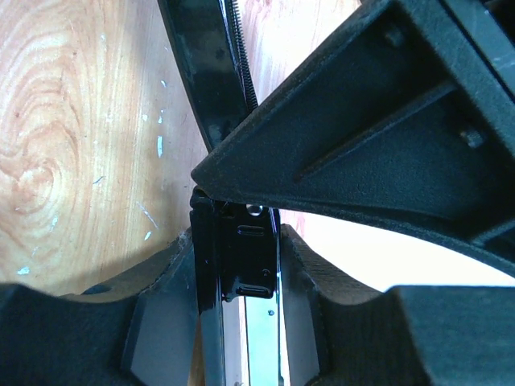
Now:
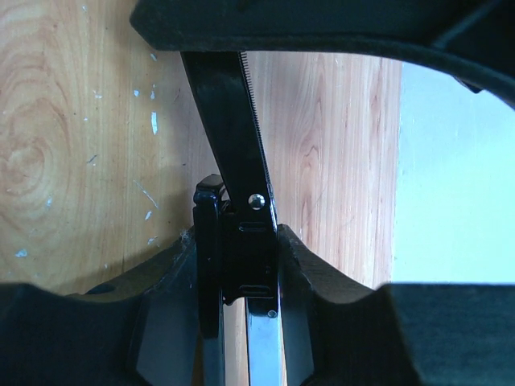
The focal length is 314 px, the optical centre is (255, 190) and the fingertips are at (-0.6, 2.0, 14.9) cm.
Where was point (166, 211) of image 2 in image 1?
[166, 231]
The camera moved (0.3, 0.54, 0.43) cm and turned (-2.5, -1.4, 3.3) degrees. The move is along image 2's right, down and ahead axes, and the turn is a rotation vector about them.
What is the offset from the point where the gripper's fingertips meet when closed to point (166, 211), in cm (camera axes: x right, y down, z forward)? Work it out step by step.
Same point in image 1: (166, 231)
Lens distortion: small, but there's too little parallax to triangulate reliably
Depth ≈ 13.6 cm
Right of the camera = (x - centre x) · depth / focal length = (166 - 255) · 13.6 / 314 = -3.9 cm
Down from the camera = (y - centre y) · depth / focal length = (211 - 190) · 13.6 / 314 = 0.9 cm
From the fingertips = (right, down, depth) - fingertips = (-3.9, 0.9, 13.6) - (-0.6, 2.0, 14.9) = (-3.3, -1.1, -1.3) cm
Would the fingertips close on that exact spot? maybe
